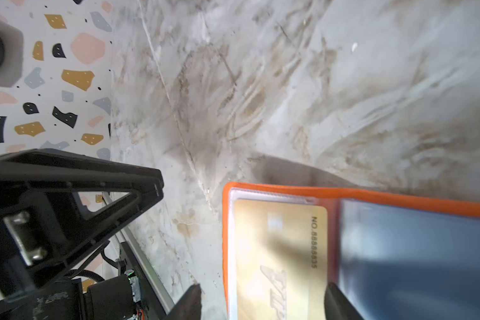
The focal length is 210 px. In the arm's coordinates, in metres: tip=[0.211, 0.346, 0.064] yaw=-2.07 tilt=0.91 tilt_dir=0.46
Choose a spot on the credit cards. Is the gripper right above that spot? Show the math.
Credit cards: at (279, 266)
Where the gripper would land: (292, 278)
Offset right in the image ≈ -0.007 m
Offset up in the image ≈ 0.004 m
Image right, in the arm's axes = (cos(yaw), sin(yaw)) = (cos(-2.07), sin(-2.07)) = (-0.479, -0.878)
Image up, in the arm's axes = (-sin(yaw), cos(yaw)) = (0.878, -0.479)
Move = offset right * image right + offset up * image up = -0.007 * (-0.479, -0.878) + 0.004 * (0.878, -0.479) = (0.007, 0.004) m
Target = tip + move = (0.211, 0.346) + (0.007, 0.004) = (0.218, 0.350) m
Distance to move = sqrt(0.007^2 + 0.004^2) = 0.008 m
Lined up (within 0.02 m)? 0.008 < 0.02, so yes
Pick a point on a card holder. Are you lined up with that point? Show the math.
Card holder: at (424, 203)
Where the gripper would land: (292, 278)
Offset right in the image ≈ 0.053 m
Offset up in the image ≈ 0.039 m
Image right, in the arm's axes = (cos(yaw), sin(yaw)) = (cos(-2.07), sin(-2.07)) = (-0.479, -0.878)
Image up, in the arm's axes = (-sin(yaw), cos(yaw)) = (0.878, -0.479)
Move = offset right * image right + offset up * image up = 0.053 * (-0.479, -0.878) + 0.039 * (0.878, -0.479) = (0.009, -0.065) m
Target = tip + move = (0.211, 0.346) + (0.009, -0.065) = (0.220, 0.281) m
Distance to move = sqrt(0.009^2 + (-0.065)^2) = 0.066 m
Lined up (within 0.02 m)? 0.066 >= 0.02, so no
